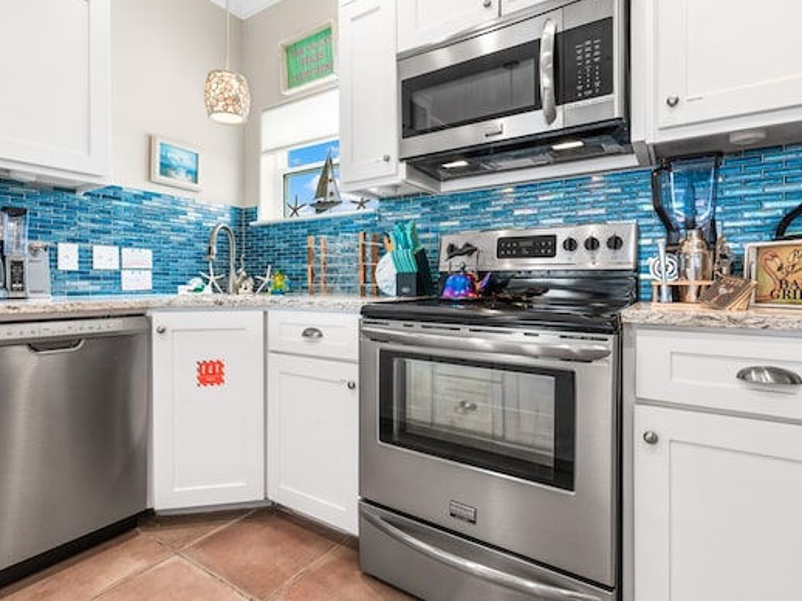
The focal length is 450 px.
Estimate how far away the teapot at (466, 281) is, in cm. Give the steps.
Edges: (443, 282), (490, 282)
Actual size ≈ 18.5 cm
Apparent size = 490 - 443 = 47 px
Distance = focal length * actual size / apparent size = 450 * 18.5 / 47 = 177.1 cm
